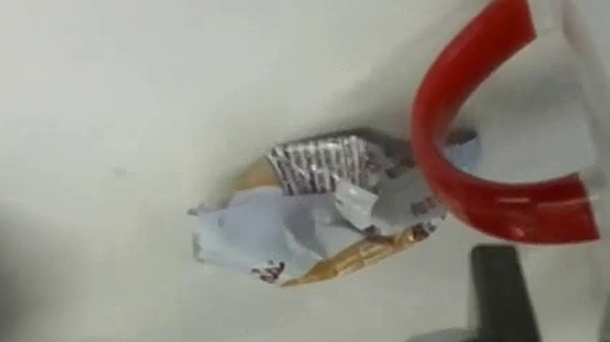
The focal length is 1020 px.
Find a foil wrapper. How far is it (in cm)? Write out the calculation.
Position in the image: (330, 207)
Endpoints: (291, 142), (333, 276)
Span in the image = √((333 - 291)² + (276 - 142)²) = 140 px
Actual span ≈ 4.3 cm
Distance = focal length × actual span / span in the image = 1020 × 4.3 / 140 = 31.3 cm
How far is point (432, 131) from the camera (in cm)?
26.1
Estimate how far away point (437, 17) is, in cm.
29.2
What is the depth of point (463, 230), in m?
0.36
